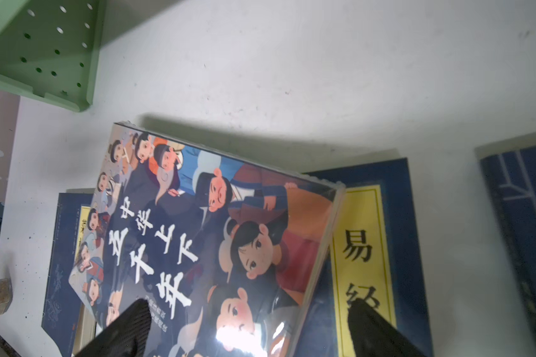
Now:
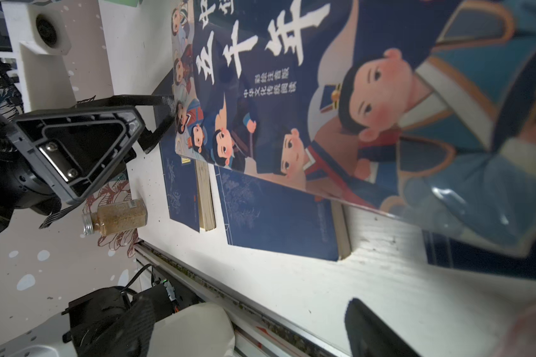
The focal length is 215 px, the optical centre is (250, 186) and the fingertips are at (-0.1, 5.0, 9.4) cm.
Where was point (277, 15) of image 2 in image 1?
[167, 273]
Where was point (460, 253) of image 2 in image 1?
out of view
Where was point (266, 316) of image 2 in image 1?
out of view
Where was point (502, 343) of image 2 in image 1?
out of view
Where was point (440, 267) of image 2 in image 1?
out of view
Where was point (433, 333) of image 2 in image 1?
out of view
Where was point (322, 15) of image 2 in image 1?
[187, 303]
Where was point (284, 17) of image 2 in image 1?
[170, 279]
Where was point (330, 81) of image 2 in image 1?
[183, 347]
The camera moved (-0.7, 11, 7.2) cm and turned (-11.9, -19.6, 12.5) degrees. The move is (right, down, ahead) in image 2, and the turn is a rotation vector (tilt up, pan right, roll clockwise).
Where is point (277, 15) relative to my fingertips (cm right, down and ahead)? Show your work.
In image 1: (167, 273)
Lens distortion: small, but non-square pixels can throw off triangulation
Estimated depth: about 10.6 cm
Right of the camera: about 1.4 cm
Down from the camera: about -8.0 cm
From the fingertips = (right, down, depth) - fingertips = (1.4, -8.0, 10.6) - (-0.1, 5.0, 9.4) = (1.5, -13.0, 1.2) cm
Is that point where the fingertips would close? no
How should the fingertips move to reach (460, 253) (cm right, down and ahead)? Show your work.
In image 1: out of view, so can't triangulate
Estimated depth: about 8.9 cm
Right of the camera: about 8.7 cm
Down from the camera: about 2.6 cm
From the fingertips = (right, down, depth) - fingertips = (8.7, 2.6, 8.9) - (-0.1, 5.0, 9.4) = (8.8, -2.4, -0.5) cm
Is that point where the fingertips would close? no
